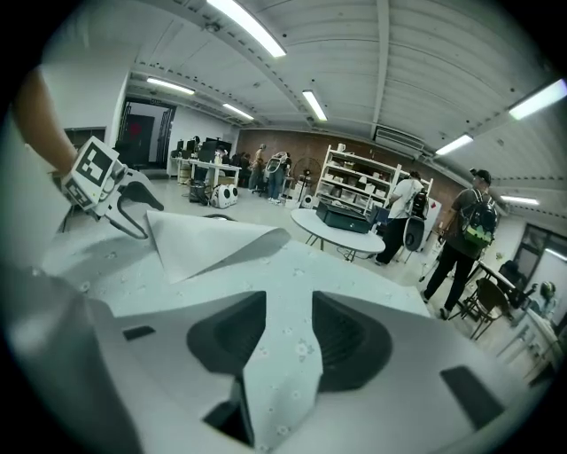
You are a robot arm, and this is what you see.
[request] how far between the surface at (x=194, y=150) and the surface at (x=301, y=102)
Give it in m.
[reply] 3.06
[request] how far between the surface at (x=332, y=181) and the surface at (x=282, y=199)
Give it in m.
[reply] 1.65
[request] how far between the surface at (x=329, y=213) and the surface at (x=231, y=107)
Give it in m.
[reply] 4.70
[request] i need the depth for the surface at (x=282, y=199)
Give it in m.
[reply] 4.23
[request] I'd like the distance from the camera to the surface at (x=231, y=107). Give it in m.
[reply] 3.07
